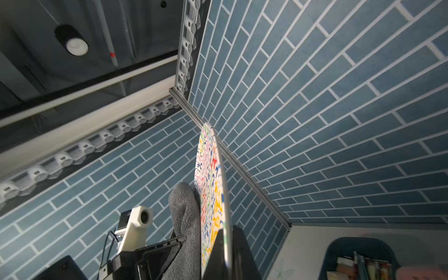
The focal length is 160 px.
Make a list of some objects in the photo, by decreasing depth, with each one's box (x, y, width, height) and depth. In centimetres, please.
- dark blue bin: [318, 237, 82, 43]; 42.0 cm
- gray cloth: [162, 182, 39, 98]; 24.1 cm

